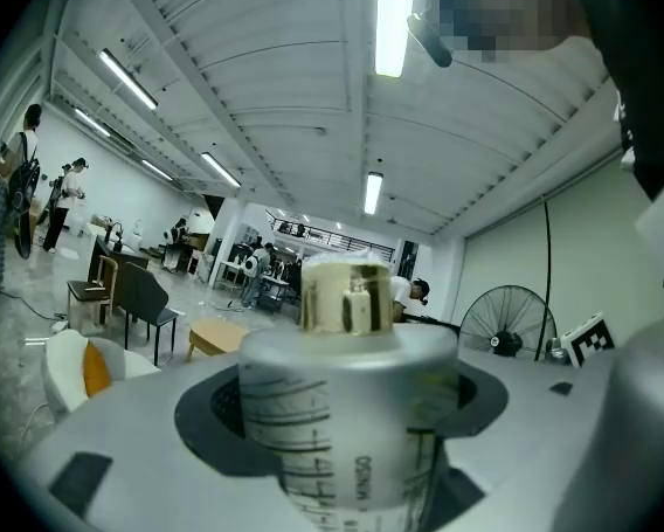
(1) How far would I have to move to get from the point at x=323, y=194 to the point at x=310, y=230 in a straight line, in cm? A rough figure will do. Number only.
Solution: 191
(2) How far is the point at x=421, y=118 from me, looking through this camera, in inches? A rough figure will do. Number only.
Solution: 53
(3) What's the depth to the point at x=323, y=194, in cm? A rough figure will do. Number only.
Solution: 384
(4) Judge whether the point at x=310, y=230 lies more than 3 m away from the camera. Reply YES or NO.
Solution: YES.
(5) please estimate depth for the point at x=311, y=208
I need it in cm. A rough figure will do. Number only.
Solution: 459
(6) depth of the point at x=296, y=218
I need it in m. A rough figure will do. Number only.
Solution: 5.42
